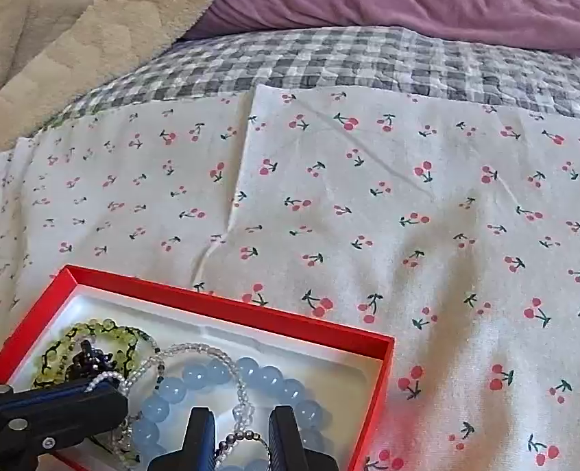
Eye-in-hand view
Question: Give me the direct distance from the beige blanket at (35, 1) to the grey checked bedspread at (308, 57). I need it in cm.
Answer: 56.0 cm

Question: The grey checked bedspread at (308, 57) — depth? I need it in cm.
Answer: 38.2 cm

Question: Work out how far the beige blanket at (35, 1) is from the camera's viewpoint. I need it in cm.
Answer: 57.5 cm

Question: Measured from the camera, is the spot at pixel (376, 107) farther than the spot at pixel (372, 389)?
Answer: Yes

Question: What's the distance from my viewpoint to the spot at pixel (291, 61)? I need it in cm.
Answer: 38.0 cm

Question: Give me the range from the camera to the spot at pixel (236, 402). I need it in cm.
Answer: 15.9 cm

